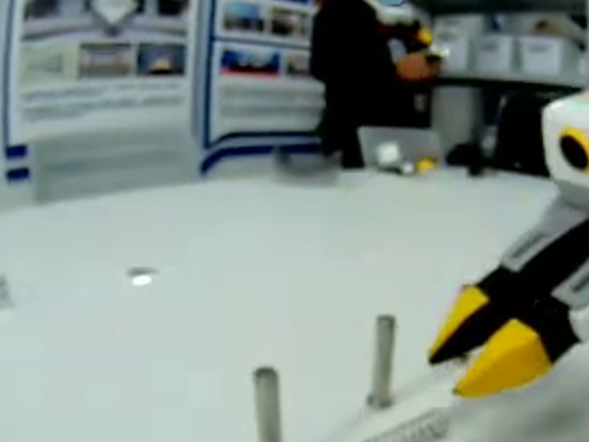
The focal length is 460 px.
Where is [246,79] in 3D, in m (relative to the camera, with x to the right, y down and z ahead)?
(-0.272, -0.758, 2.415)

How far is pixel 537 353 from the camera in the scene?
0.194 meters

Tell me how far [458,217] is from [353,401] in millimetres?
616

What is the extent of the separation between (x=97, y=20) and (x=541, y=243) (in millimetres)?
2192

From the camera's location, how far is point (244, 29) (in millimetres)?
2341

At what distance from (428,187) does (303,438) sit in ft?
3.332

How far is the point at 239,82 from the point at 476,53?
1.391 metres

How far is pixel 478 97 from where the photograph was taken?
3260 millimetres

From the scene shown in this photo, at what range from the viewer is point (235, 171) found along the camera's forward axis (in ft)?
8.205

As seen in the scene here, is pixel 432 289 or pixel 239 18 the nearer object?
pixel 432 289

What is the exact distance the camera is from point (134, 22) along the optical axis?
2001 mm

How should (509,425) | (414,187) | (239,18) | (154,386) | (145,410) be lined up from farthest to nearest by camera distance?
(239,18), (414,187), (154,386), (145,410), (509,425)

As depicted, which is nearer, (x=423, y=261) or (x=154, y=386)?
(x=154, y=386)

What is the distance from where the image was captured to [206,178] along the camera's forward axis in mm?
2401

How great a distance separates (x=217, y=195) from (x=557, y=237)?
0.812 metres

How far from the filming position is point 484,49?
8.107 ft

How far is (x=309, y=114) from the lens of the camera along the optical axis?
2695 mm

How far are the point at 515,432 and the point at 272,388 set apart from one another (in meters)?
0.150

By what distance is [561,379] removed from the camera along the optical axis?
27.8cm

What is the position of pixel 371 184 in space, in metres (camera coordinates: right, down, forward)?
(0.192, -0.093, 1.165)

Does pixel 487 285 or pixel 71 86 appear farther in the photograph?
pixel 71 86

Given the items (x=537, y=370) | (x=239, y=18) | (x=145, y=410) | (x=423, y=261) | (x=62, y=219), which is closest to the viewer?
(x=537, y=370)

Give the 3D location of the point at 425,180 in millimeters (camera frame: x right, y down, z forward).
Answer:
(366, -119, 1271)
